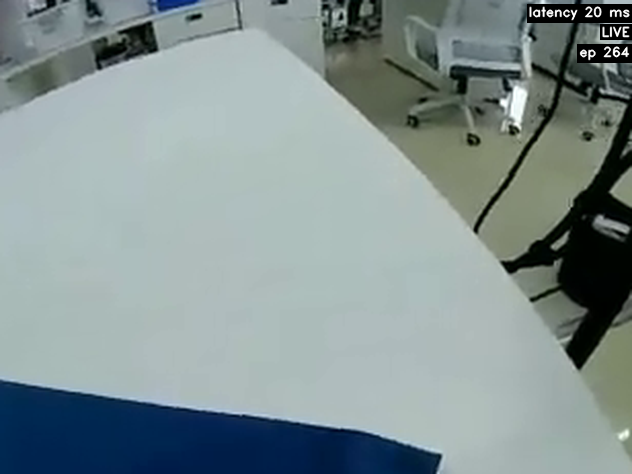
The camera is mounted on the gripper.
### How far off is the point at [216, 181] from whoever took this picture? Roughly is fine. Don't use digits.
Twenty-nine centimetres.

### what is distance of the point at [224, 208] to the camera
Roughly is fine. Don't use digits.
Twenty-seven centimetres.

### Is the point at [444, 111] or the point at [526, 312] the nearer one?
The point at [526, 312].

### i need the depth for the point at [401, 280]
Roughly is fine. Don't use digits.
Twenty centimetres.

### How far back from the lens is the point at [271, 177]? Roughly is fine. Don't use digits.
Twenty-nine centimetres.

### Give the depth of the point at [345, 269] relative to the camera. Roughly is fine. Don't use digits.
Twenty-one centimetres.

